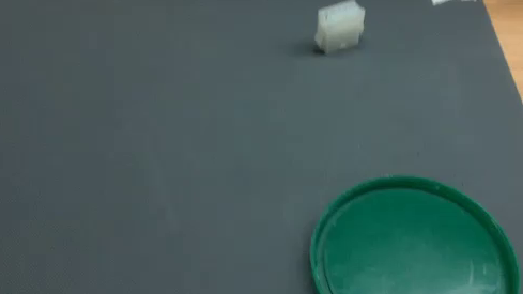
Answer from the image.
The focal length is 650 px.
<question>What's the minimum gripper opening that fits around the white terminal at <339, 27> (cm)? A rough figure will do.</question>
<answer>That'd be about 3 centimeters.</answer>
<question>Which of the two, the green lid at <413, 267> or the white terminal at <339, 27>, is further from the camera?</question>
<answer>The white terminal.</answer>
